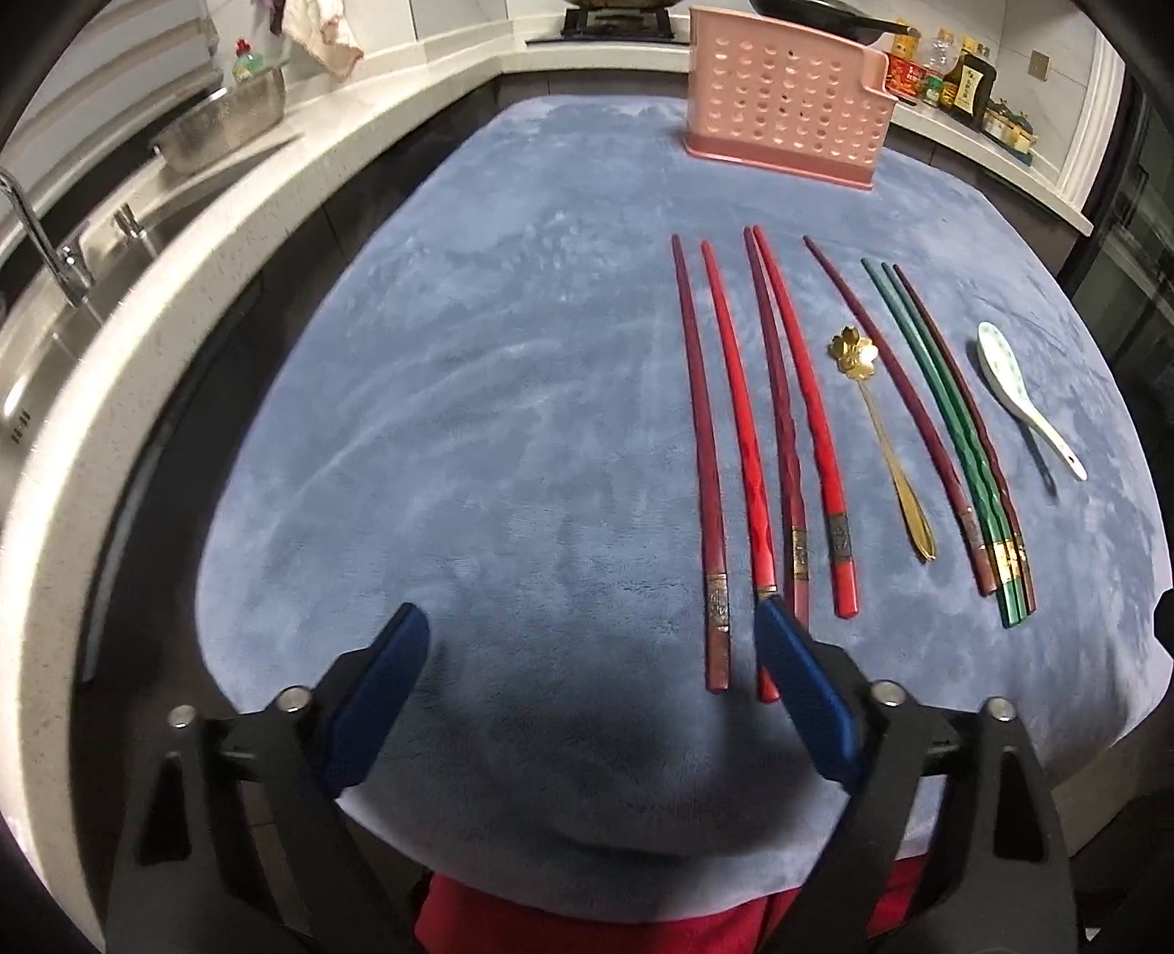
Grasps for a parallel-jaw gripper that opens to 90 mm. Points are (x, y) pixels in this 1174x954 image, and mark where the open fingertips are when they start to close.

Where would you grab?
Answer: [[823, 355], [880, 354]]

